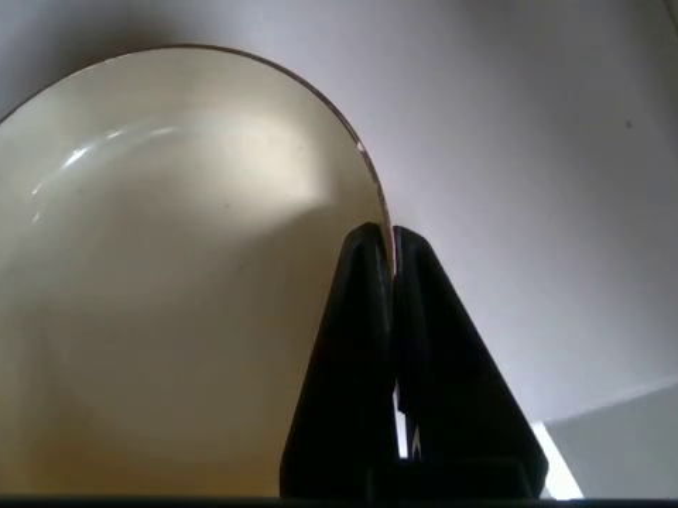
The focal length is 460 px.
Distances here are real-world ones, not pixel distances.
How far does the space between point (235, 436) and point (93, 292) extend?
78 millimetres

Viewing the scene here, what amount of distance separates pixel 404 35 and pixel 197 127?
89mm

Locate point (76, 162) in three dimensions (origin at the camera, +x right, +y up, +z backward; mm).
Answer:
(-101, 35, -179)

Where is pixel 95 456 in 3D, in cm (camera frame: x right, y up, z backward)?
(-8.6, -7.1, -16.3)

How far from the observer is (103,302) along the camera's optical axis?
0.179 meters

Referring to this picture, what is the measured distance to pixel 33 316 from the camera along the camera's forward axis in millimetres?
175

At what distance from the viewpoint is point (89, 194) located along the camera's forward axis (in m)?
0.181

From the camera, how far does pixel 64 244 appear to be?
180 mm

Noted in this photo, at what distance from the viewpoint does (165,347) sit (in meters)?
0.176

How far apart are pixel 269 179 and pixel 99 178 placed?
67mm

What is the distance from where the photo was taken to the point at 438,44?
182 millimetres

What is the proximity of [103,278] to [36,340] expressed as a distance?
0.107 ft

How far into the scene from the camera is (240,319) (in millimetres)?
173

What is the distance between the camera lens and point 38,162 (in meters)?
0.173

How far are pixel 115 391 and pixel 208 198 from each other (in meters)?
0.080

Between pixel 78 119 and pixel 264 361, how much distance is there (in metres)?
0.111

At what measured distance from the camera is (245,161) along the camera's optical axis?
17.6cm

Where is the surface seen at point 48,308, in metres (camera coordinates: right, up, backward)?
(-0.111, -0.021, -0.177)
